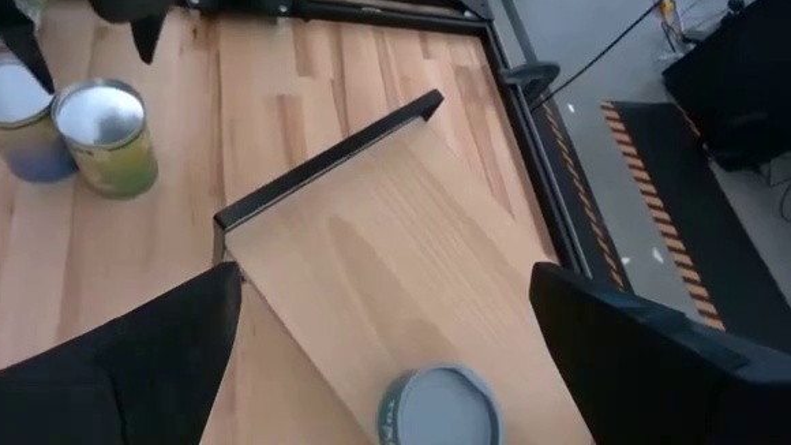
what's the forward distance to the yellow-green labelled can @ (98, 109) from the fingertips along the approach axis
10.3 in

What left/right and up/down correction puts the yellow-green labelled can @ (98, 109) dead ahead of the jaws?
8.5 in to the left; 0.0 in up

